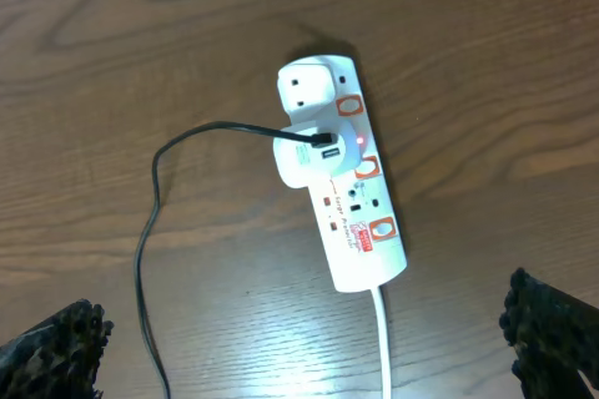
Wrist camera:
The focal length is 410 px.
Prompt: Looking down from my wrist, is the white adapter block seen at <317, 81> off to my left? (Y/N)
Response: N

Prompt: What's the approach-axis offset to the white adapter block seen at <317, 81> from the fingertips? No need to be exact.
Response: 27 cm

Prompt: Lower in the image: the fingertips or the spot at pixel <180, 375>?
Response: the spot at pixel <180, 375>

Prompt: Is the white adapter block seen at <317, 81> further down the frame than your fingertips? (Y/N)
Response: N

